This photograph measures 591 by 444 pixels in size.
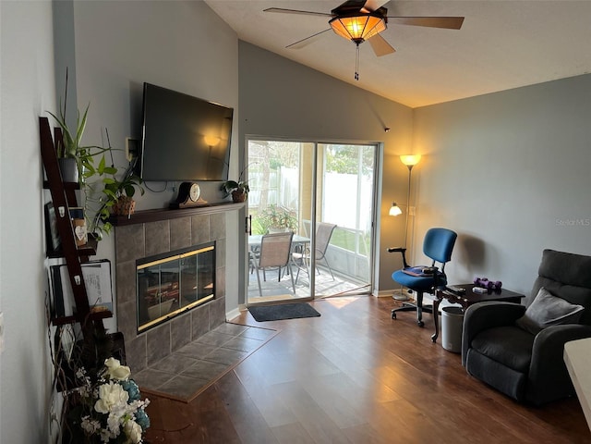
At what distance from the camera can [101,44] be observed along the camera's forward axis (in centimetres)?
288

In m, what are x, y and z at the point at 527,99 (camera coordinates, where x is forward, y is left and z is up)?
(4.05, -2.19, 1.15)

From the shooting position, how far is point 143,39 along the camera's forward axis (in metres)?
3.26

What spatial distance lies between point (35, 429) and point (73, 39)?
2228 mm

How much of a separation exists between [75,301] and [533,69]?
3837 mm

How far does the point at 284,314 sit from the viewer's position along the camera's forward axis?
16.1 feet

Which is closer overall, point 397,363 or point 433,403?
point 433,403

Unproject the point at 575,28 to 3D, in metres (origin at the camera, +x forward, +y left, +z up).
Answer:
(2.86, -1.87, 1.29)

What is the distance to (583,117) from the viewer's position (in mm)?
3594

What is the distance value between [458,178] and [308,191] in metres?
1.76

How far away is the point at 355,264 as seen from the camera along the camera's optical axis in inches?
229

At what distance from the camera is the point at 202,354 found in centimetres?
378

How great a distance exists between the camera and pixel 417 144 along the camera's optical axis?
5.58 metres

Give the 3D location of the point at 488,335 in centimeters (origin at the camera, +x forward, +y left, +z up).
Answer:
(334, -150, -88)

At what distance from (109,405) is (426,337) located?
11.4 feet

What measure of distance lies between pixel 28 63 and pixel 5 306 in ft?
3.05

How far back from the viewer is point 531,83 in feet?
13.0

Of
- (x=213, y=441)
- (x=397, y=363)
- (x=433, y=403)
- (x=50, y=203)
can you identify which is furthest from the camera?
(x=397, y=363)

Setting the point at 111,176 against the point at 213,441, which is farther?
the point at 111,176

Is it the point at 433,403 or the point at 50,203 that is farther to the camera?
the point at 433,403

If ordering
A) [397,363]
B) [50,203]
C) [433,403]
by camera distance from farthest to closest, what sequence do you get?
[397,363] → [433,403] → [50,203]

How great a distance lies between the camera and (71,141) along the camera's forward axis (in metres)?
2.14

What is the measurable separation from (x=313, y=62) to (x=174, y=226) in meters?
2.50
